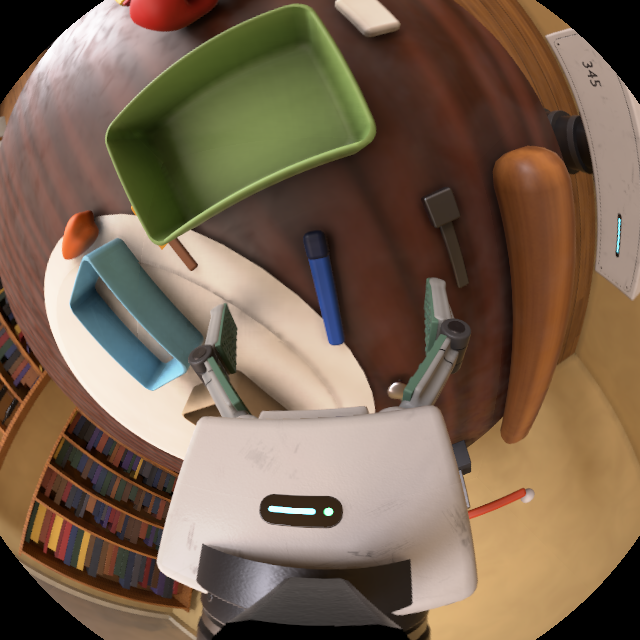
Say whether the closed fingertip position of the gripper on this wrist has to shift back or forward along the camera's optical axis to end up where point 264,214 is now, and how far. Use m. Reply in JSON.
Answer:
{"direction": "back", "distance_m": 0.020}

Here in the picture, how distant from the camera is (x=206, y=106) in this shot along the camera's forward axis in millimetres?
89

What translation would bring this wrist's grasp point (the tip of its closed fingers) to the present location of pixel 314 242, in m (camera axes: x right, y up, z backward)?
(-0.007, 0.037, 0.020)

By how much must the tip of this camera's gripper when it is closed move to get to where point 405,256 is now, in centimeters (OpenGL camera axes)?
(5.6, 3.4, 0.6)

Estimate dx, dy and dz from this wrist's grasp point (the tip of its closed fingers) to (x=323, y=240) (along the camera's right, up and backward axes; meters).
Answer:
(-0.002, 0.038, 0.019)

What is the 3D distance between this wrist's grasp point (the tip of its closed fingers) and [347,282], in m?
0.024

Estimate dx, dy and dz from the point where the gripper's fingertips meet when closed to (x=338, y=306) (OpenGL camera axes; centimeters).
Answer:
(1.0, -0.1, -1.3)

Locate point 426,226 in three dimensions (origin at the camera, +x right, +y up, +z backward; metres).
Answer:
(0.072, 0.063, -0.138)

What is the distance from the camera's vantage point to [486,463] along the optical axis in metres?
1.216

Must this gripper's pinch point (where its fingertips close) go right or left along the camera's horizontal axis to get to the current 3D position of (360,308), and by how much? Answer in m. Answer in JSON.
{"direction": "right", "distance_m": 0.028}

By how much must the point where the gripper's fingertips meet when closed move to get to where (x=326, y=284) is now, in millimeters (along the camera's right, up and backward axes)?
(1, 13, 2)

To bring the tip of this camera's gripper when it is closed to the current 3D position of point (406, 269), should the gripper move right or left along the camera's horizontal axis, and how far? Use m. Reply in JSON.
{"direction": "right", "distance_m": 0.059}

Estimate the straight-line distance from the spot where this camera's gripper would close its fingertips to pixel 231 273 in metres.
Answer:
0.072

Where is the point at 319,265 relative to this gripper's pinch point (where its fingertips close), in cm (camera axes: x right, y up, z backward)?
(-0.4, 2.4, 1.0)

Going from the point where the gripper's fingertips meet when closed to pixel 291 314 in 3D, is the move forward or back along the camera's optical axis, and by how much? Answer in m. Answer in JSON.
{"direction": "forward", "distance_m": 0.021}

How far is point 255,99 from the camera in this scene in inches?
3.54

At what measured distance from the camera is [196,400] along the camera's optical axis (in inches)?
8.36

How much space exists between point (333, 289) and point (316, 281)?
0.013m

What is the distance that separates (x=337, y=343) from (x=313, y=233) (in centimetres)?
9.0
